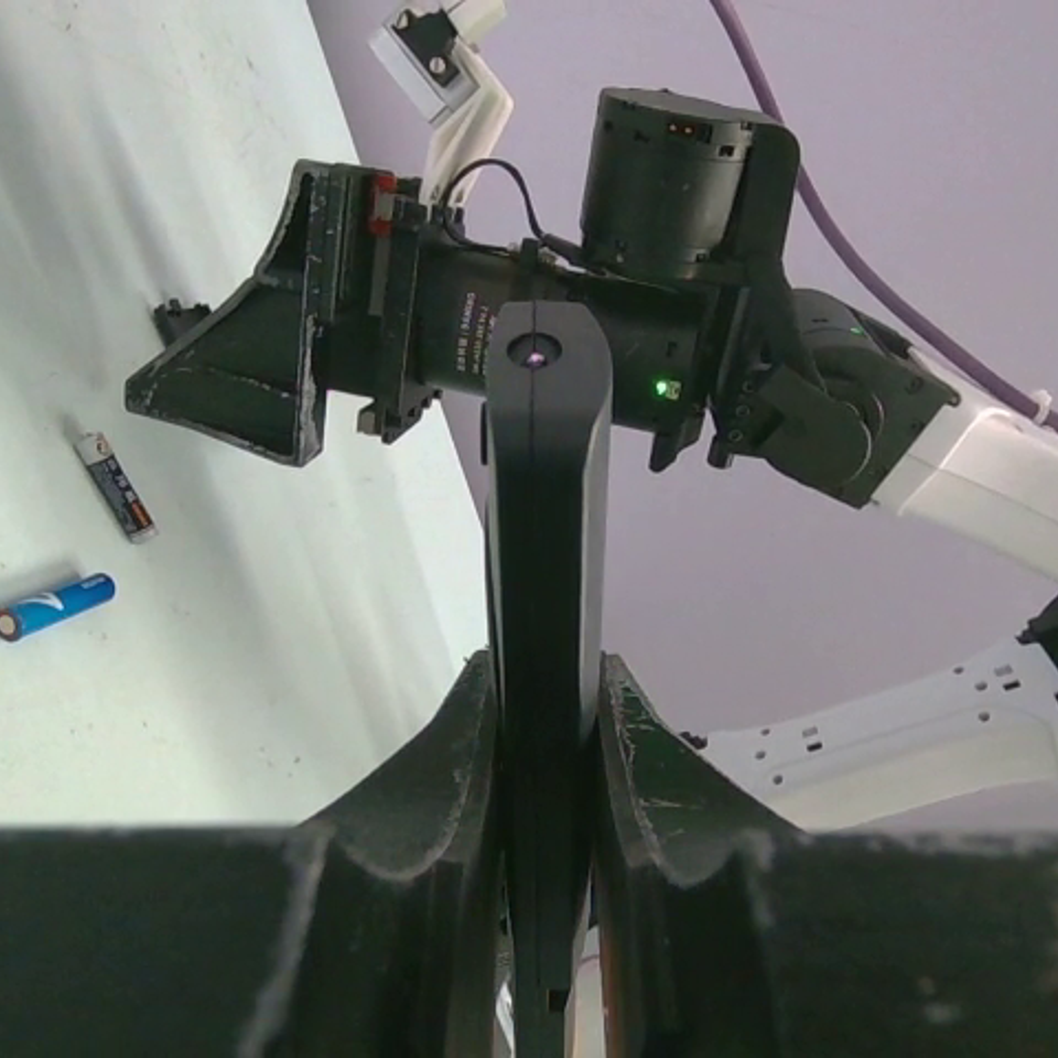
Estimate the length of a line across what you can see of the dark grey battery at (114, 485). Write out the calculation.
True span ≈ 4.2 cm
Opposite edges: (85, 434), (144, 538)
Apparent span = √((144 − 85)² + (538 − 434)²) = 120 px
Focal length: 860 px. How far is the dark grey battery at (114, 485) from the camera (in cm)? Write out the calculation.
Distance = focal length × true span / apparent span = 860 × 4.2 / 120 = 30.1 cm
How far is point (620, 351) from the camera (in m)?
0.318
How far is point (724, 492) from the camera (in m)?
0.784
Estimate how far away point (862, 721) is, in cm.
45.3
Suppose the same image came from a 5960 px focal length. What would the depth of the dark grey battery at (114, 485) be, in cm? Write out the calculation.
Distance = focal length × true span / apparent span = 5960 × 4.2 / 120 = 208.6 cm
